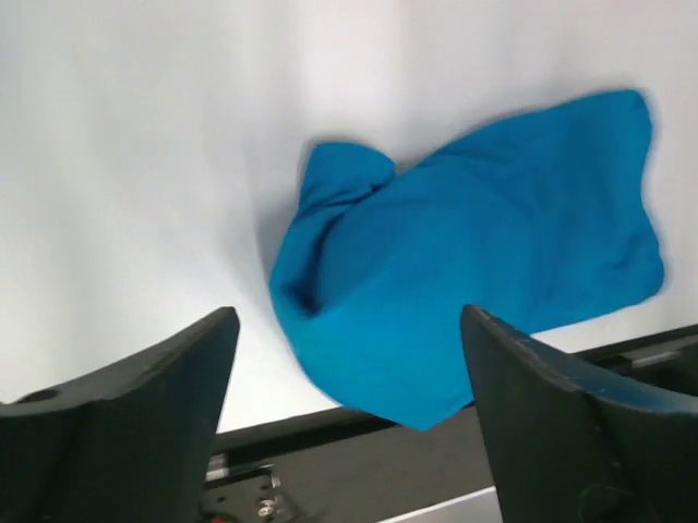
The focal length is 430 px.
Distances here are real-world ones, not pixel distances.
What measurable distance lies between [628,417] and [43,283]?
0.371 m

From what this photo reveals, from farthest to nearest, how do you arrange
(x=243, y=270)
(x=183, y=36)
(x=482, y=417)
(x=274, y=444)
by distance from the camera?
(x=274, y=444)
(x=243, y=270)
(x=183, y=36)
(x=482, y=417)

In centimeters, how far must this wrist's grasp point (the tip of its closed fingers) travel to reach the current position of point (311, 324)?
16.2

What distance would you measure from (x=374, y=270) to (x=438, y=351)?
94 mm

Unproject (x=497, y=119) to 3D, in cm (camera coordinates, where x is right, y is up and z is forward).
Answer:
(12.9, 13.0, 37.7)

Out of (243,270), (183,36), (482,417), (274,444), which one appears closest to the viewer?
(482,417)

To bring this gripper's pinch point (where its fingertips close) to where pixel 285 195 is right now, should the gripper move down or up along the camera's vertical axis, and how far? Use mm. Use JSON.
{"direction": "up", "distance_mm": 74}

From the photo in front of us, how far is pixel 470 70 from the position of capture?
0.359m

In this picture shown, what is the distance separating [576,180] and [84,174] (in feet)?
1.391

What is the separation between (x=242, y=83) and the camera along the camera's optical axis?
0.314m

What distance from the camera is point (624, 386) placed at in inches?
3.17

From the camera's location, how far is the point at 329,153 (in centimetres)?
33.1

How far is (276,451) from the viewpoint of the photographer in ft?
1.350

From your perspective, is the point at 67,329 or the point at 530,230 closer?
the point at 67,329

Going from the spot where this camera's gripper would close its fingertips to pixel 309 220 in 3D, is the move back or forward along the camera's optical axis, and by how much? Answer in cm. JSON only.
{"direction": "forward", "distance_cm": 17.3}

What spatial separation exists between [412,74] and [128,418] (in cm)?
33.8

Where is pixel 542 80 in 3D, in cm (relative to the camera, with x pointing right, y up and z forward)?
(17.0, 16.6, 37.9)

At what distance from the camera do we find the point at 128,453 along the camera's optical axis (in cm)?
7.8

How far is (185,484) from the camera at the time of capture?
10.4 cm

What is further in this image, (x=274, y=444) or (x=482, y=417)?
(x=274, y=444)

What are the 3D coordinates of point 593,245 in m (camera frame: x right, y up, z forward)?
(0.251, 0.020, 0.440)

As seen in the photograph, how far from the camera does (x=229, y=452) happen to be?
0.401m

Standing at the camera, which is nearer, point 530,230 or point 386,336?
point 386,336

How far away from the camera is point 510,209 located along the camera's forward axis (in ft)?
1.217

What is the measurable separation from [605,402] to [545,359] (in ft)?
0.092

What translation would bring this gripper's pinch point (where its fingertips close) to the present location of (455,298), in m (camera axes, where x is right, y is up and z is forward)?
(0.080, -0.007, 0.175)

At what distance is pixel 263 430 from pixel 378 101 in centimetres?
31.4
